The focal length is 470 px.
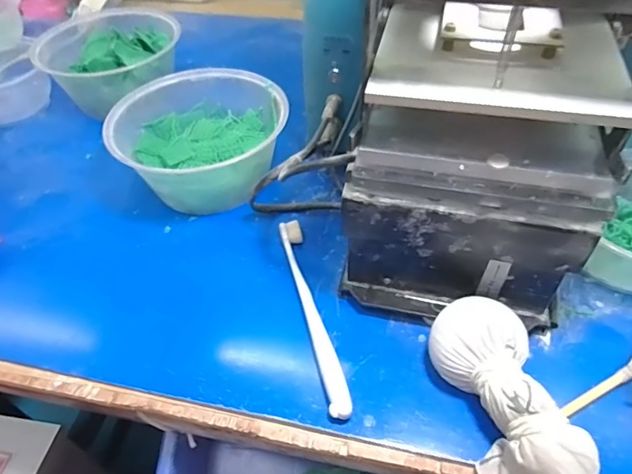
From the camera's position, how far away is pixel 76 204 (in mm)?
476

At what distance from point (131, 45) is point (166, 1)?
26.7 cm

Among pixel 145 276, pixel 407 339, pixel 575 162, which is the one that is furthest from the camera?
pixel 145 276

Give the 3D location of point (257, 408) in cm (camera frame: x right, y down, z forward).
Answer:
(-4.0, 11.8, 32.5)

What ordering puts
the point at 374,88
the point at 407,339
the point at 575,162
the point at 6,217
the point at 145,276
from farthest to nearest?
the point at 6,217, the point at 145,276, the point at 407,339, the point at 575,162, the point at 374,88

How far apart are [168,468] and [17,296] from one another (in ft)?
0.65

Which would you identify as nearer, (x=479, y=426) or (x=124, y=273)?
(x=479, y=426)

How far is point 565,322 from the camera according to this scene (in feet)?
1.18

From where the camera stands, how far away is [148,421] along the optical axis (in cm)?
35.8

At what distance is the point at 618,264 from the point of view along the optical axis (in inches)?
14.21

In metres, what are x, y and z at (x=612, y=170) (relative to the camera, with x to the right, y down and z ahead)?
(0.159, -0.036, 0.252)

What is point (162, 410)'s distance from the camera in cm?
33.1

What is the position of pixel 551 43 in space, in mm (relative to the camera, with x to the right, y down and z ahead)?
(128, -105, 255)

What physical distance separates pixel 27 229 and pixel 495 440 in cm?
44.1

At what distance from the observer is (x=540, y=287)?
32.7cm

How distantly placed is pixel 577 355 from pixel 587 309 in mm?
45

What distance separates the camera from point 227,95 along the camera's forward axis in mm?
505

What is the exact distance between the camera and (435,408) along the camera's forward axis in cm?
31.9

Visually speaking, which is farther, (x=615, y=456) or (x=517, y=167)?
(x=615, y=456)

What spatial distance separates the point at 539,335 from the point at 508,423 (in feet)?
0.32

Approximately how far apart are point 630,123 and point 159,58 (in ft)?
1.57

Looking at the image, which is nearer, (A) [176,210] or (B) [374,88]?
(B) [374,88]

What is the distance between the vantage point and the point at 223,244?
1.411 ft
